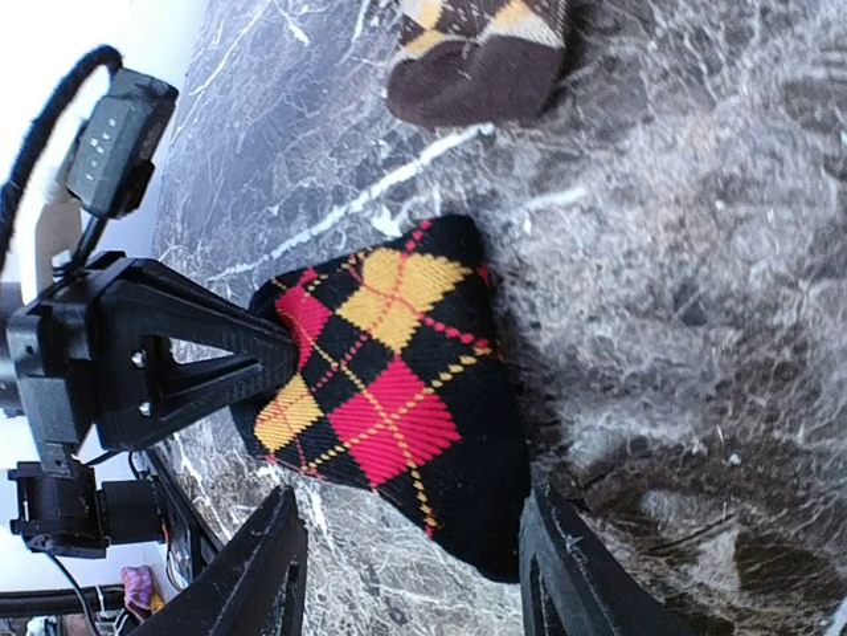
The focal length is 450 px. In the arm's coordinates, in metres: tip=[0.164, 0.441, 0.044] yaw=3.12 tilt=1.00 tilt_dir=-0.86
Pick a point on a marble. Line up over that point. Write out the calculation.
Marble: at (663, 219)
Going straight down, the gripper lands at: (412, 546)
Offset right in the picture: about 0.053 m
Offset up in the picture: about 0.070 m
Picture right, in the arm's axes = (cos(yaw), sin(yaw)) = (cos(3.12), sin(3.12)) = (-1.000, 0.022)
Picture up, in the arm's axes = (-sin(yaw), cos(yaw)) = (-0.022, -1.000)
Move = offset right * picture right + offset up * picture up = 0.053 * (-1.000, 0.022) + 0.070 * (-0.022, -1.000) = (-0.055, -0.069) m
New position = tip + move = (0.164, 0.441) + (-0.055, -0.069) = (0.109, 0.372) m
Length of the move = sqrt((-0.055)^2 + (-0.069)^2) = 0.088 m
Lined up to begin with (within 0.02 m)? 0.088 >= 0.02, so no
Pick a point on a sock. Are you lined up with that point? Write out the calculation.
Sock: at (478, 60)
Going straight down, the gripper lands at: (412, 546)
Offset right in the picture: about 0.021 m
Offset up in the picture: about 0.120 m
Picture right, in the arm's axes = (cos(yaw), sin(yaw)) = (cos(3.12), sin(3.12)) = (-1.000, 0.022)
Picture up, in the arm's axes = (-sin(yaw), cos(yaw)) = (-0.022, -1.000)
Move = offset right * picture right + offset up * picture up = 0.021 * (-1.000, 0.022) + 0.120 * (-0.022, -1.000) = (-0.024, -0.120) m
New position = tip + move = (0.164, 0.441) + (-0.024, -0.120) = (0.140, 0.321) m
Length of the move = sqrt((-0.024)^2 + (-0.120)^2) = 0.122 m
Lined up (within 0.02 m)? 0.122 >= 0.02, so no
